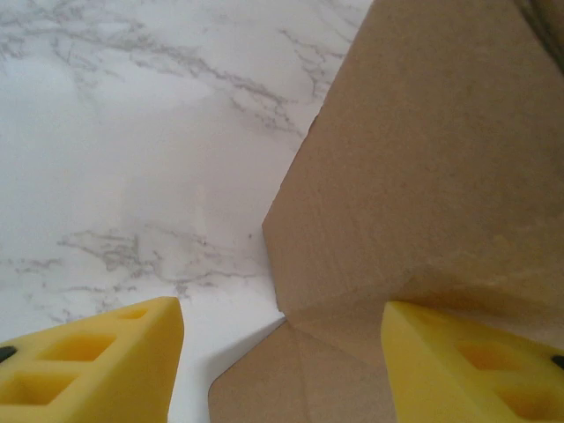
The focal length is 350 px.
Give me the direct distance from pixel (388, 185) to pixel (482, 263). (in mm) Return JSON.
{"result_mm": 27}
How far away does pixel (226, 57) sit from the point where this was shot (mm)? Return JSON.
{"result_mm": 218}
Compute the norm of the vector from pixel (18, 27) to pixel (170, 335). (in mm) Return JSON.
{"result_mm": 211}
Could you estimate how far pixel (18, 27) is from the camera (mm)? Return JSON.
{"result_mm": 194}
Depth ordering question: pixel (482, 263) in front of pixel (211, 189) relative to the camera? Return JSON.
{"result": true}
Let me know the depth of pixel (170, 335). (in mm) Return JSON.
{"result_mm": 86}
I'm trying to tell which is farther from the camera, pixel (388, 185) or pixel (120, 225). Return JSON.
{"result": "pixel (120, 225)"}
